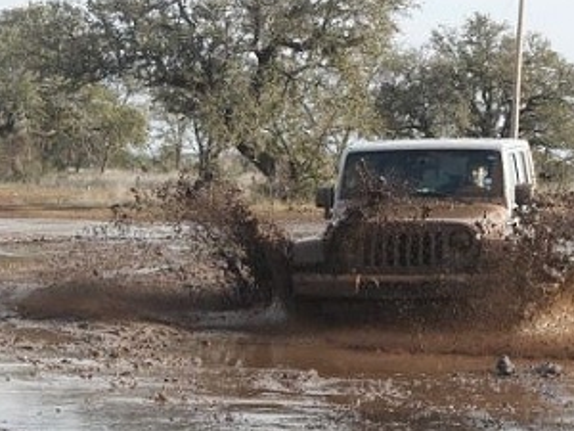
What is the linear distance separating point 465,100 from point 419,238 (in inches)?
2173

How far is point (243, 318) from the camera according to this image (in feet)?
48.6

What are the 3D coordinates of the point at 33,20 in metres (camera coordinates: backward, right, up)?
(-45.28, -7.55, 5.83)

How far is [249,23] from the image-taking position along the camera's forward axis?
4354 centimetres

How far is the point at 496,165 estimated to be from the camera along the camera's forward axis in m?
14.4

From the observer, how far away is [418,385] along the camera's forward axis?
1076 centimetres

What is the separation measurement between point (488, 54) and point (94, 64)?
29.3m

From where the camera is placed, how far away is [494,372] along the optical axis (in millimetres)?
11350

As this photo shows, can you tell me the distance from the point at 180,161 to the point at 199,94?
1970 centimetres

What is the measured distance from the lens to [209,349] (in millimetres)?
12804

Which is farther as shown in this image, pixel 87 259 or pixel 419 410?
pixel 87 259

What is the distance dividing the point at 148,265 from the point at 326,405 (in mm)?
12500

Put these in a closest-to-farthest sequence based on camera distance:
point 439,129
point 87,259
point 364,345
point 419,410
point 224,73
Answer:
1. point 419,410
2. point 364,345
3. point 87,259
4. point 224,73
5. point 439,129

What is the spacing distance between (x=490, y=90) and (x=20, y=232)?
41518mm

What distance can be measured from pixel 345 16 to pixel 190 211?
29.2 meters

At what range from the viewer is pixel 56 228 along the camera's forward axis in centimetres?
3233

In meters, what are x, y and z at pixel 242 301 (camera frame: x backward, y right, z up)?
(-15.39, -0.47, -0.89)

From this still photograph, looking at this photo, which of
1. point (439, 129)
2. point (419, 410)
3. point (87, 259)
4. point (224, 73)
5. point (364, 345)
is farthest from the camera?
point (439, 129)

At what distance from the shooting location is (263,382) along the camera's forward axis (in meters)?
10.9

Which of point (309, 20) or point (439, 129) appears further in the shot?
point (439, 129)

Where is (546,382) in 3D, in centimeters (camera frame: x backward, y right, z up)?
(-1089, 193, -124)

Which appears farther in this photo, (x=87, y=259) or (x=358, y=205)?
(x=87, y=259)

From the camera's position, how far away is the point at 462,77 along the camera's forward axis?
68.5m
